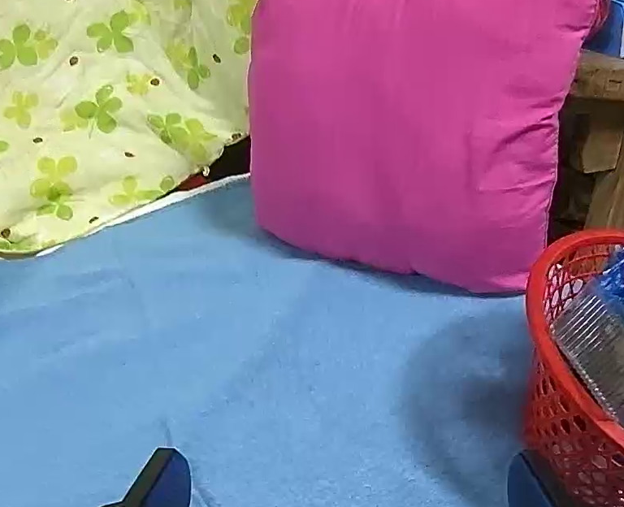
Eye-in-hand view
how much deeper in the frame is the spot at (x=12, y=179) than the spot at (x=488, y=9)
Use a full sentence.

The extra depth of the spot at (x=12, y=179) over the spot at (x=488, y=9) is 41.8 centimetres.

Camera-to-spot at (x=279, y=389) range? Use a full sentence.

The z-distance from the camera to the spot at (x=279, y=389) is 42.9 centimetres.

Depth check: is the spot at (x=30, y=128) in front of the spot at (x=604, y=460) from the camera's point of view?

No.

